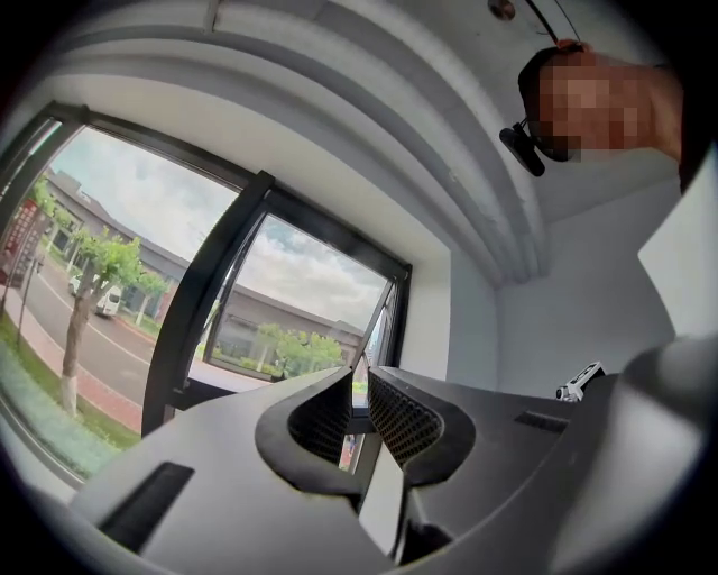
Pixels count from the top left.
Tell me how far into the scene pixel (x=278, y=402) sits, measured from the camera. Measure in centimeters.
6 centimeters
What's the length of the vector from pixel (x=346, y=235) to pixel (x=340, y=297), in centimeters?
34 centimeters
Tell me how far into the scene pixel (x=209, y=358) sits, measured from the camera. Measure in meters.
0.59 meters
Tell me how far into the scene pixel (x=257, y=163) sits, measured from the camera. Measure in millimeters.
541 millimeters
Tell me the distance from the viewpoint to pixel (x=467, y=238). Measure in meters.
0.96 meters
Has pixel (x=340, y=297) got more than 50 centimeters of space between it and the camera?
yes
